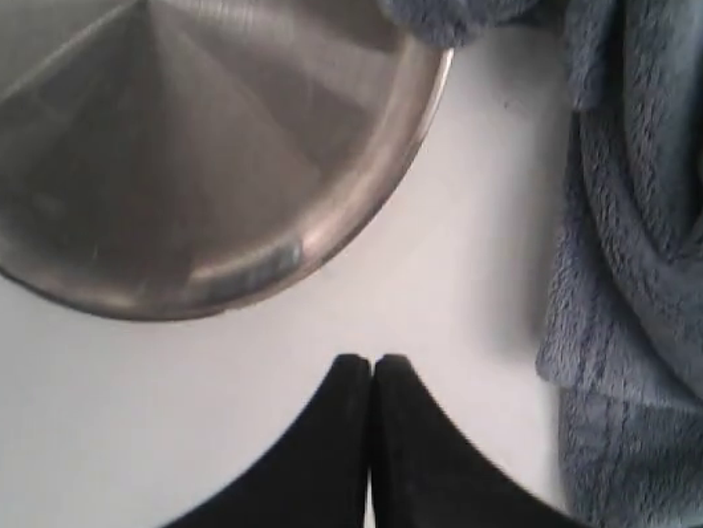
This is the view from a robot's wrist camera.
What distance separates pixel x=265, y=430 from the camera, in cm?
approximately 29.5 centimeters
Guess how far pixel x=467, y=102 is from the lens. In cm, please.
approximately 25.0 centimeters
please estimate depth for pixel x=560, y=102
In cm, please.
approximately 24.3 centimeters
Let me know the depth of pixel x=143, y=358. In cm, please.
approximately 30.2 centimeters
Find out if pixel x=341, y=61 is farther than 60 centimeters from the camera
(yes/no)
no
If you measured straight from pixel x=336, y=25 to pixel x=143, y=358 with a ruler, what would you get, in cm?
approximately 16.9 centimeters
